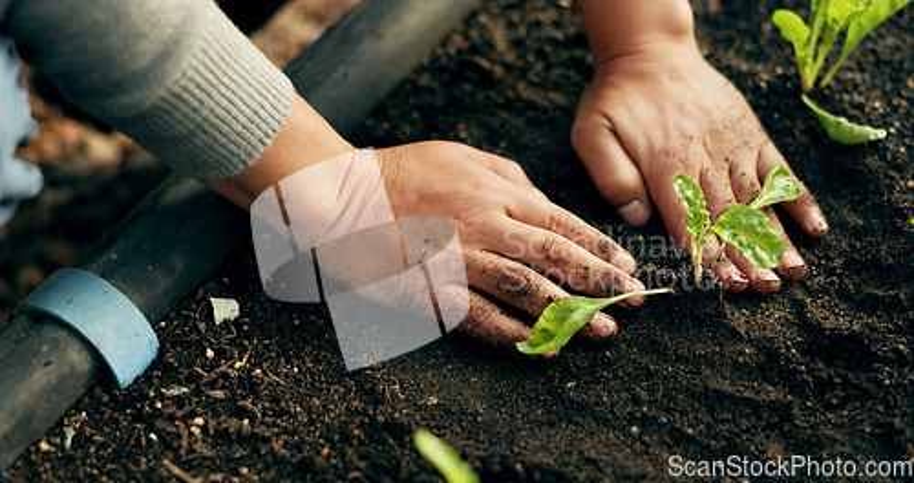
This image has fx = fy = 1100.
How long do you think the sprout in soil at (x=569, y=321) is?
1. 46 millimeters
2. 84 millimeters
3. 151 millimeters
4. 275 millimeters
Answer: 2. 84 millimeters
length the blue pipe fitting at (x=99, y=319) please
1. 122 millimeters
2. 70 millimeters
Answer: 2. 70 millimeters
